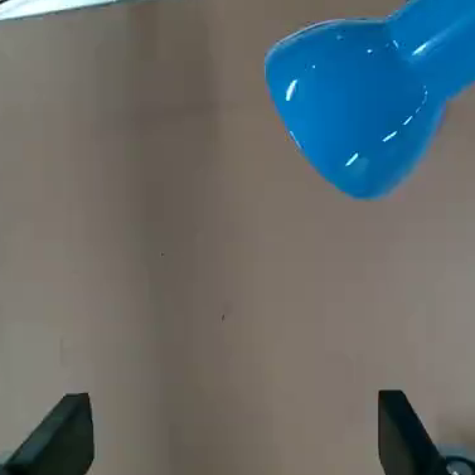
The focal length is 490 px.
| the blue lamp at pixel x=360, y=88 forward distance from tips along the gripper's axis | 3.9 in |
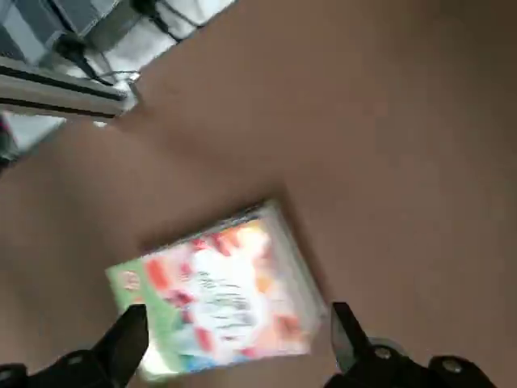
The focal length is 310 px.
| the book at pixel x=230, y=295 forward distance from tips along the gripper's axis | 9.3 in |
